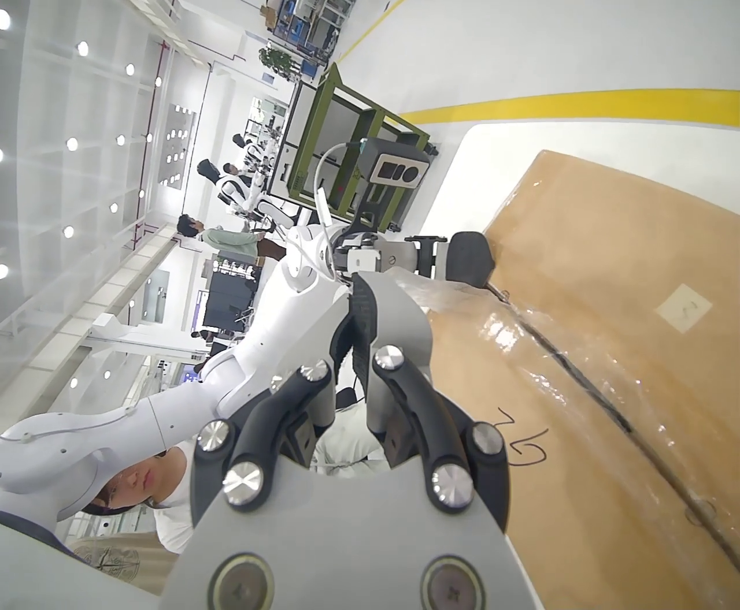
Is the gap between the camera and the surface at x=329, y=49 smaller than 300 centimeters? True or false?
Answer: False.
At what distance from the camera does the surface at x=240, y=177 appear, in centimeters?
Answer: 293.4 centimeters.
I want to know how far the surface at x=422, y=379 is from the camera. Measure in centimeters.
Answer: The depth is 7.9 centimeters.
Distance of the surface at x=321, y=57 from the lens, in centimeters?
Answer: It's 494.6 centimeters away.
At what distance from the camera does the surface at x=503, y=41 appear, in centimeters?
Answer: 129.9 centimeters from the camera.
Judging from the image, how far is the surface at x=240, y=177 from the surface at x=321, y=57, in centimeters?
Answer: Somewhere around 380.0 centimeters.
